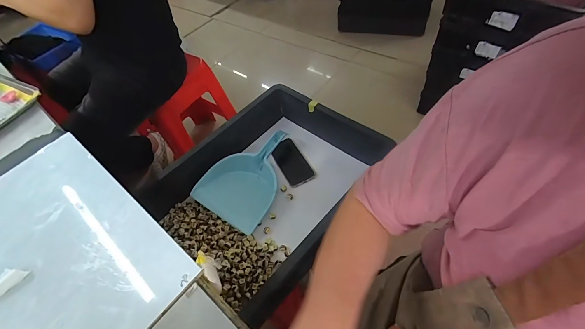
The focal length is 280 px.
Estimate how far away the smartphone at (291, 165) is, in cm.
79.9
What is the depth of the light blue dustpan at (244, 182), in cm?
76.2
